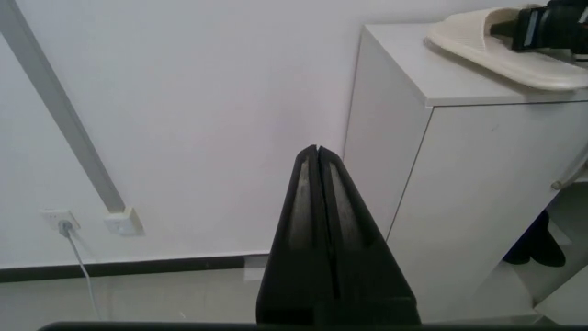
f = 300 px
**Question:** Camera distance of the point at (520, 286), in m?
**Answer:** About 0.670 m.

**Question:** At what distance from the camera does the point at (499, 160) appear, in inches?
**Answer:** 12.2 in.

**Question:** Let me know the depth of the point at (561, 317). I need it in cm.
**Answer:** Depth: 60.1 cm.

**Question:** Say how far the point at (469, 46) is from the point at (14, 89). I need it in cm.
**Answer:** Somewhere around 61.8 cm.

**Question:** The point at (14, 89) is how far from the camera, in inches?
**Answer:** Roughly 17.9 in from the viewpoint.

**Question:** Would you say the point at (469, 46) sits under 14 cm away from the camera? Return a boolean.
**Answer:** False

